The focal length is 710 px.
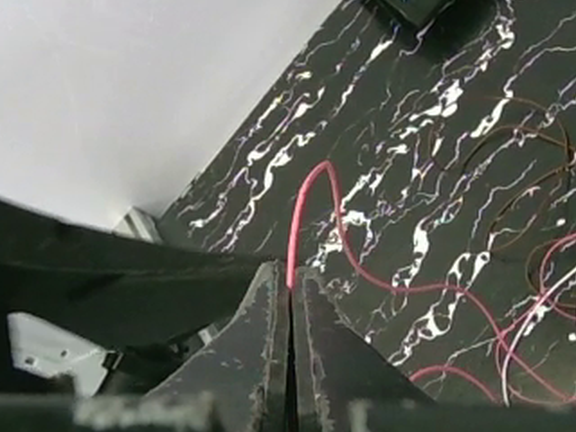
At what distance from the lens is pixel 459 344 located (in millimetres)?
550

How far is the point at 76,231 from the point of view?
0.193 m

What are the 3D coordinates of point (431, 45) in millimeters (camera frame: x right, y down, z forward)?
(144, -171, 700)

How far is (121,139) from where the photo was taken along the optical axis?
2.846 ft

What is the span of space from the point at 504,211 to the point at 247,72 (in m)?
0.422

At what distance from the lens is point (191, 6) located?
0.815m

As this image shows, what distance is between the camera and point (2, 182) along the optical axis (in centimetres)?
82.6

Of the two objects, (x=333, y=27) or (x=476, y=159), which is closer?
(x=476, y=159)

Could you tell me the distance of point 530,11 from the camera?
636 millimetres

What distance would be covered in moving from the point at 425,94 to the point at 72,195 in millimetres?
457

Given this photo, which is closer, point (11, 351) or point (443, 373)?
point (11, 351)

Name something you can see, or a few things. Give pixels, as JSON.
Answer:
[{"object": "pink cable", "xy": [292, 236]}]

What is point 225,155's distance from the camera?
844 mm

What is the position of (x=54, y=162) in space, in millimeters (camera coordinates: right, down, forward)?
(-279, -64, 845)

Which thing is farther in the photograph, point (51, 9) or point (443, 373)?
point (51, 9)

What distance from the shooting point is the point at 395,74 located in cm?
71.6

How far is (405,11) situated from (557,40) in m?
0.148

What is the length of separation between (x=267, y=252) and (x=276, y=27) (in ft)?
1.026
